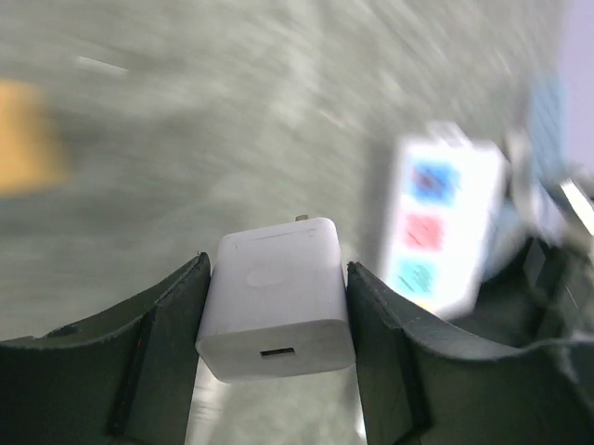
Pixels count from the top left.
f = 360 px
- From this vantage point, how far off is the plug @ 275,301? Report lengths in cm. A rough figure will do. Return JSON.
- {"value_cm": 12}
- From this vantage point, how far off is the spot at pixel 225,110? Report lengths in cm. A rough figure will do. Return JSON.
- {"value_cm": 24}
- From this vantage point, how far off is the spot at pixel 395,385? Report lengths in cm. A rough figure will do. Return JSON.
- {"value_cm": 7}
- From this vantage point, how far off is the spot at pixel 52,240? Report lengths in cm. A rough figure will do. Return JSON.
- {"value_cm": 19}
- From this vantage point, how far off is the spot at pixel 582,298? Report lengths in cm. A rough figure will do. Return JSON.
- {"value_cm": 27}
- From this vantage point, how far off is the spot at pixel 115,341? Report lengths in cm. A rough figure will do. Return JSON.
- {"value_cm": 7}
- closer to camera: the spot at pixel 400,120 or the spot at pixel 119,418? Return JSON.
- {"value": "spot at pixel 119,418"}
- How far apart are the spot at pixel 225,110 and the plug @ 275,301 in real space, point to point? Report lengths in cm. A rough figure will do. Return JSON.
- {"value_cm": 17}
